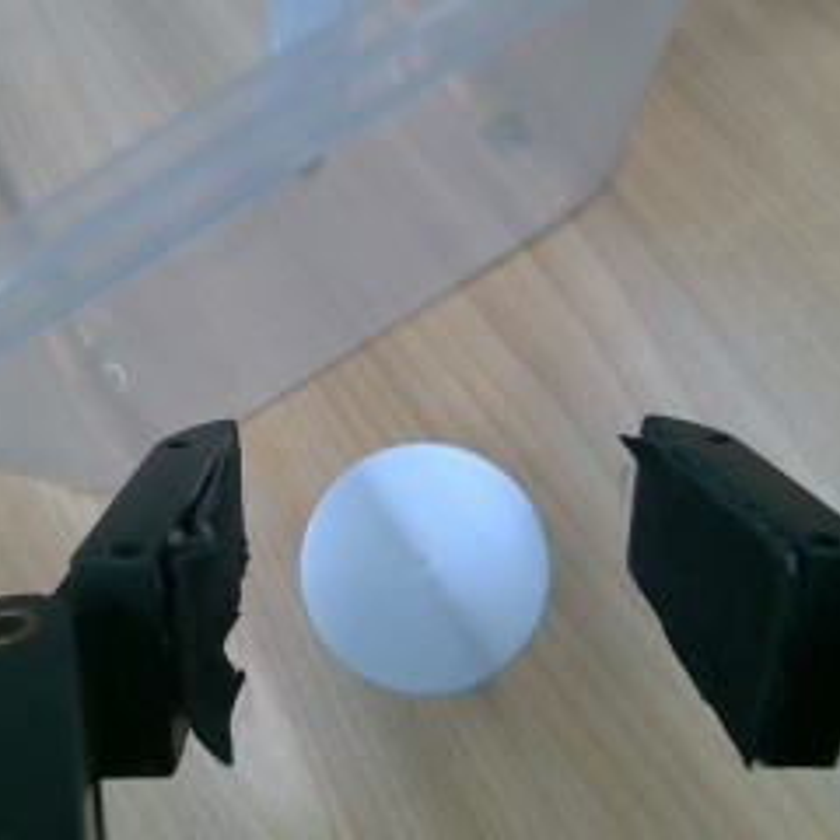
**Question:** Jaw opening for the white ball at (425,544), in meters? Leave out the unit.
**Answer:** 0.039

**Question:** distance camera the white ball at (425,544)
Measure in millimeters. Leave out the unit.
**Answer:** 123

